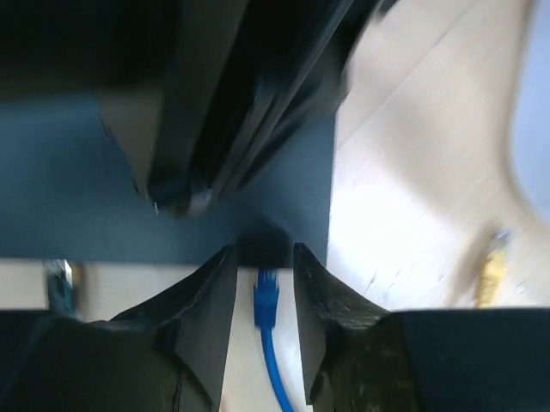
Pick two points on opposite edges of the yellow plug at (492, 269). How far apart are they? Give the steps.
Real size ≈ 1.1 cm
Opposite edges: (483, 266), (504, 273)
Size in pixels = √((504 − 483)² + (273 − 266)²) = 22 px
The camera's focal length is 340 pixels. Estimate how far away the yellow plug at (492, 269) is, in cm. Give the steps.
Distance = focal length × real size / size in pixels = 340 × 1.1 / 22 = 17.0 cm
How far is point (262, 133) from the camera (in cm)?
8.1
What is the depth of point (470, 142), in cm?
18.7
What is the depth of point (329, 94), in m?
0.123
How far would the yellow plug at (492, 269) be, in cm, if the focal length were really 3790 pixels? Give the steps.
Distance = focal length × real size / size in pixels = 3790 × 1.1 / 22 = 189.5 cm
